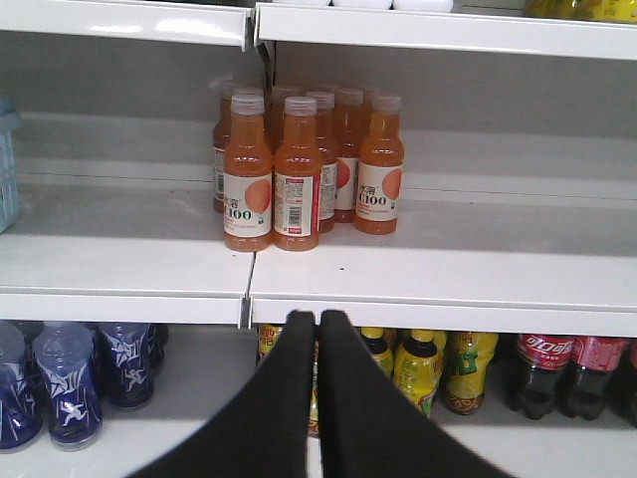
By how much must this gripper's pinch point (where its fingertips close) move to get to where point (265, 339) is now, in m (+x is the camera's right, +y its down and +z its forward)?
(-0.075, 0.140, 0.603)

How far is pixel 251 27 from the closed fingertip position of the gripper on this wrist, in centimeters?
38.5

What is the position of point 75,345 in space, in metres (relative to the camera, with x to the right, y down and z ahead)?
(-0.318, 0.161, 0.656)

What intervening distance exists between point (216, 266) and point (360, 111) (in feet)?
0.984

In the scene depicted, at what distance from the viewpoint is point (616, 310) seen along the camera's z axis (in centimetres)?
57.5

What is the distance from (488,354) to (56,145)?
767 mm

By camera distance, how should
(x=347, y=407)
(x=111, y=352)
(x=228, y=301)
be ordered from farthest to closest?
(x=111, y=352) > (x=228, y=301) > (x=347, y=407)

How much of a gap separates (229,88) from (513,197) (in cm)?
52.1

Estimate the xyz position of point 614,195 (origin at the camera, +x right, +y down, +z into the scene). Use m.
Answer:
(0.531, -0.049, 0.886)

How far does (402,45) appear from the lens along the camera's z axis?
438 mm

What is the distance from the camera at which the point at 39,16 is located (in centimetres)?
42.2

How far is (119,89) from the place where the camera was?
31.05 inches

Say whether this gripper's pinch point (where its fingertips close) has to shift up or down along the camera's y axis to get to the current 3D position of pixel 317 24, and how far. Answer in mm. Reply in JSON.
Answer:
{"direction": "up", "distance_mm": 204}

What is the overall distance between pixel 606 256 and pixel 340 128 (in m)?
0.416

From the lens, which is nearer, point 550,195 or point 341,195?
point 341,195

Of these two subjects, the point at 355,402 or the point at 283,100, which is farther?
the point at 283,100

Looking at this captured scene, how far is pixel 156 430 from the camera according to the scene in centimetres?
74.2

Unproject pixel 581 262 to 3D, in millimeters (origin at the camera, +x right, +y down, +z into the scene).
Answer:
(363, 54, 680)

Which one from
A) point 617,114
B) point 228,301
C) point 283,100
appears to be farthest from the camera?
point 617,114

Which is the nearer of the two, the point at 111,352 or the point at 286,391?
the point at 286,391

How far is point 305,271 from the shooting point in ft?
2.003

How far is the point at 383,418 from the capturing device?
0.240ft

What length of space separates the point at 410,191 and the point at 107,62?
1.755 feet

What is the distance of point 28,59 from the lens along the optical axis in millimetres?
764

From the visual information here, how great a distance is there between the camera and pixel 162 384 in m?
0.830

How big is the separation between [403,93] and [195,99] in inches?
13.26

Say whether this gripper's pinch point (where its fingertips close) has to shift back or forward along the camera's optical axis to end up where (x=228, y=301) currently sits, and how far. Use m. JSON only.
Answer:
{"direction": "forward", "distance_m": 0.427}
